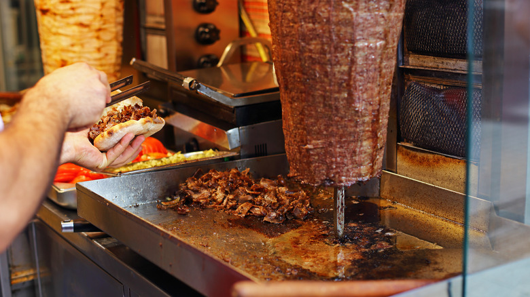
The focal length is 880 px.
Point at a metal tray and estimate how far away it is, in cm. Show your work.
Pixel: (71, 192)
Endpoints: (49, 197), (236, 152)
Span in pixels = √((236 - 49)² + (197 - 152)²) = 192 px
Physical span ≈ 43.2 cm
Depth = focal length · physical span / span in pixels = 880 · 43.2 / 192 = 198.0 cm
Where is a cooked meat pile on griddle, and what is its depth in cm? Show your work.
Pixel: (240, 195)
Endpoints: (161, 202), (309, 202)
Span in pixels = 309 - 161 = 148 px
Physical span ≈ 29.9 cm
Depth = focal length · physical span / span in pixels = 880 · 29.9 / 148 = 177.8 cm
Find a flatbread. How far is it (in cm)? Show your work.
Pixel: (127, 126)
Endpoints: (94, 140), (160, 116)
Span in pixels = √((160 - 94)² + (140 - 116)²) = 70 px
Physical span ≈ 13.1 cm
Depth = focal length · physical span / span in pixels = 880 · 13.1 / 70 = 164.7 cm
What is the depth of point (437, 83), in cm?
162.3
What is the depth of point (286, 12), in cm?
138.9
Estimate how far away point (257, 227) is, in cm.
165.8
